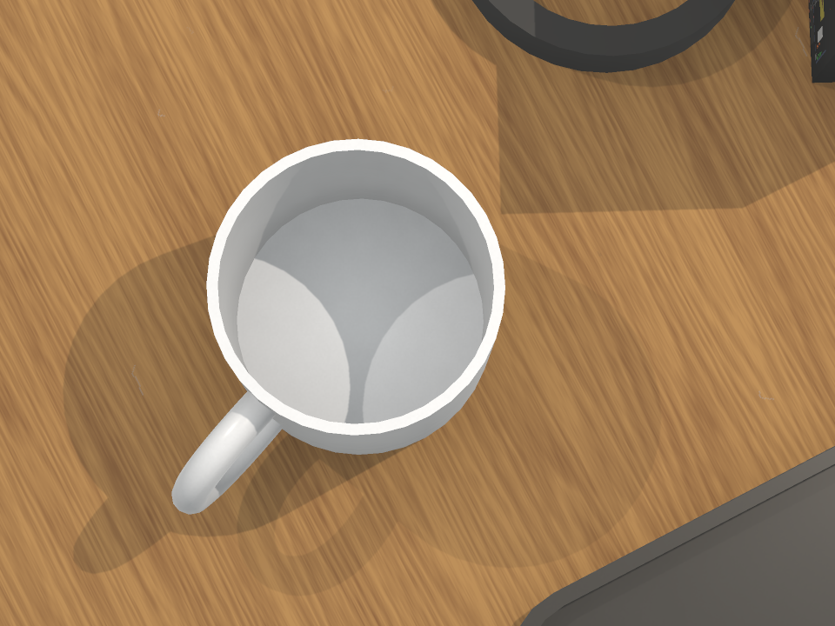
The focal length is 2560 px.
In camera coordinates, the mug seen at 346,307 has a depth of 76 cm.
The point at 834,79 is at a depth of 77 cm.
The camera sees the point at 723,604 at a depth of 75 cm.
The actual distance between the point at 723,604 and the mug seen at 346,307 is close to 14 cm.
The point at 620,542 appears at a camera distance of 76 cm.
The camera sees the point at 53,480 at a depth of 76 cm.
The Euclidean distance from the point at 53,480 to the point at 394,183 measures 14 cm.
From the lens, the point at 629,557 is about 75 cm away.
